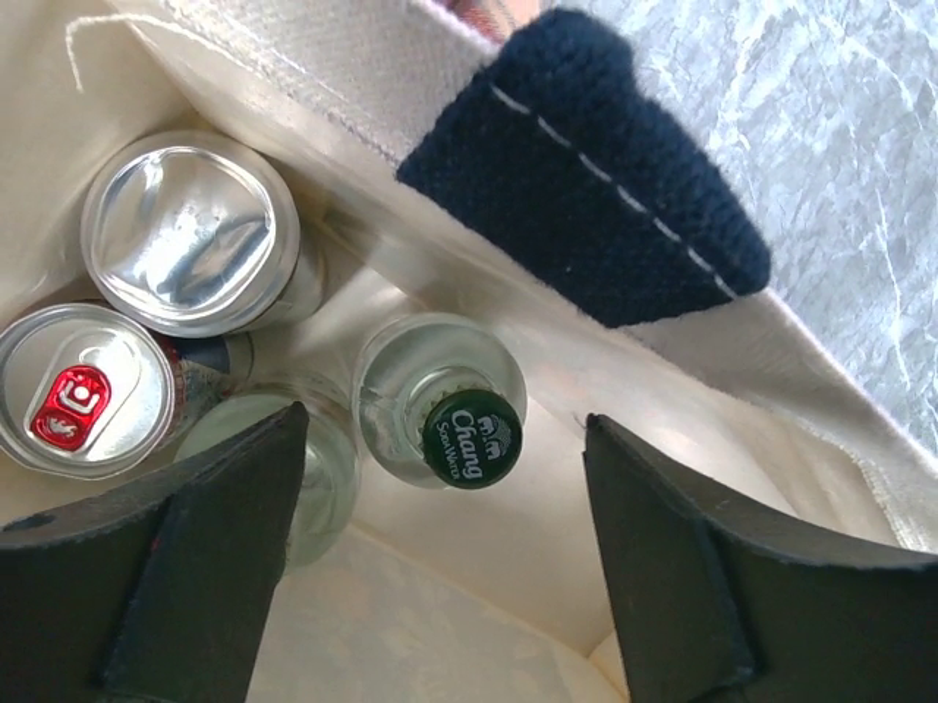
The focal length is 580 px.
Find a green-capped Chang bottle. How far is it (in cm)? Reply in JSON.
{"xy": [472, 435], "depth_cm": 14.9}
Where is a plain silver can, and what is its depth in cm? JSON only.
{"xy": [191, 235], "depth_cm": 14.8}
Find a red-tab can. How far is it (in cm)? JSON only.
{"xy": [91, 396], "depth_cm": 16.3}
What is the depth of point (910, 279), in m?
0.373
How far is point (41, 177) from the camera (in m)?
0.119
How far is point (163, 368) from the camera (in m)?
0.167
